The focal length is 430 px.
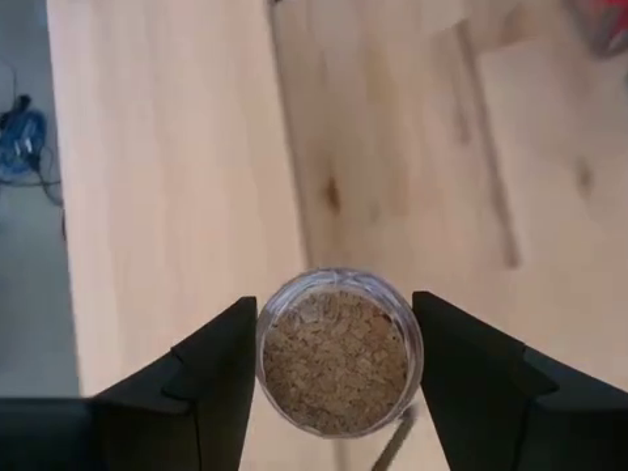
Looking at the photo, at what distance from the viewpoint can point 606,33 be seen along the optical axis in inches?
10.57

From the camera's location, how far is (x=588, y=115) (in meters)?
0.299

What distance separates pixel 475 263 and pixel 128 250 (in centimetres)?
25.3

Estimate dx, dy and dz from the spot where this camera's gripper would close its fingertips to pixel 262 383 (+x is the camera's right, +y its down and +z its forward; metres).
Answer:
(-0.018, 0.012, -0.020)

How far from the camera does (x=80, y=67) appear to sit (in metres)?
0.314

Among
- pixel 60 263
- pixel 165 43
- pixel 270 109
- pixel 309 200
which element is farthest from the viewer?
pixel 60 263

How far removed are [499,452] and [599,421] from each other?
0.080 ft

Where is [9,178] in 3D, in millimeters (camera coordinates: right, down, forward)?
(-1384, -259, 1869)

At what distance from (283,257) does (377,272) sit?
0.147 m

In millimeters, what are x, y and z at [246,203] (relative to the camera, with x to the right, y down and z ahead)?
(-39, -18, 243)

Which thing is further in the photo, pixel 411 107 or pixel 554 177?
pixel 411 107

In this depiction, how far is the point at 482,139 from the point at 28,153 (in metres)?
1.980

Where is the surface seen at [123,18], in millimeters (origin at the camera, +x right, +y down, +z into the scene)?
(-135, -154, 296)

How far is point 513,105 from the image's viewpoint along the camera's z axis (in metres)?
0.320

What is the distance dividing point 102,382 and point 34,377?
1.874 metres

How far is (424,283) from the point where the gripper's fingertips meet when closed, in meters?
0.247

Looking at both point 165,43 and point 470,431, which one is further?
point 165,43

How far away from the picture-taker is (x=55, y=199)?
5.628 ft

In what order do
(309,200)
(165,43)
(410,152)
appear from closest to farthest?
(165,43) → (410,152) → (309,200)

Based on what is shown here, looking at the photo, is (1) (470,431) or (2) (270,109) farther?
(2) (270,109)

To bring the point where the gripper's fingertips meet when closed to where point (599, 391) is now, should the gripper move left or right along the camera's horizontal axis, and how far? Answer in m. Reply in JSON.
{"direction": "right", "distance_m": 0.034}

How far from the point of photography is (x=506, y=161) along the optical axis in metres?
0.320

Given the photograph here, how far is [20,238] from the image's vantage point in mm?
1823

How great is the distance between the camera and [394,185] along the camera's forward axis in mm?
356

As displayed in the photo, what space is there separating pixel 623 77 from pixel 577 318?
16.7 cm

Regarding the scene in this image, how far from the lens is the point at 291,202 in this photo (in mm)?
231

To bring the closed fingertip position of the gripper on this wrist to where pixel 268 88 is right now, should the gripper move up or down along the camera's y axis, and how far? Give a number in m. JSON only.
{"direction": "up", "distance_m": 0.104}
